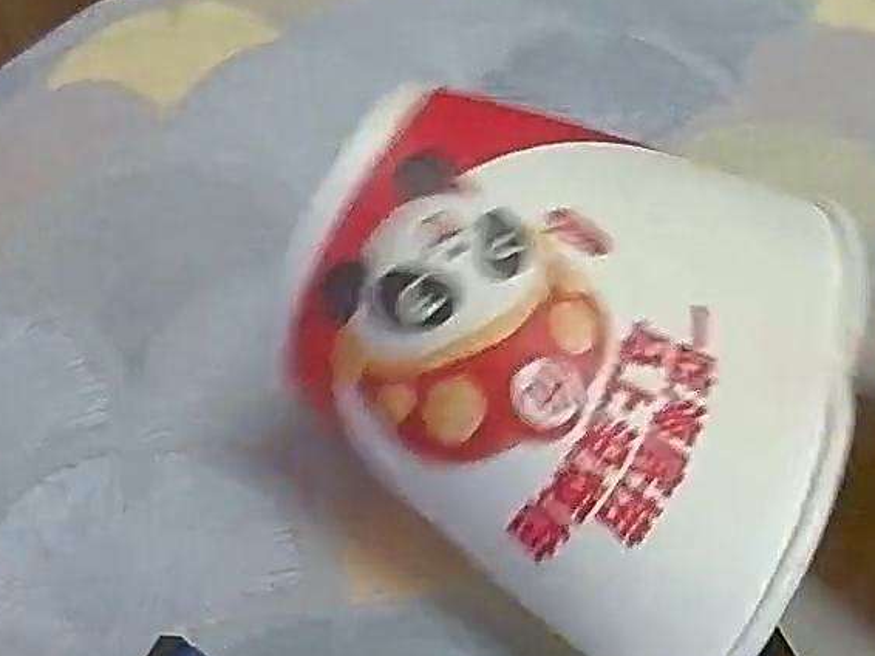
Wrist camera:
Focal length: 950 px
Taking max over x of the image's centre point and the white paper cup, which would be picked, the object or the centre?
Answer: The object
Which way does the white paper cup travel if it's shoved inward, toward the photo's middle, left or right?
Answer: Left
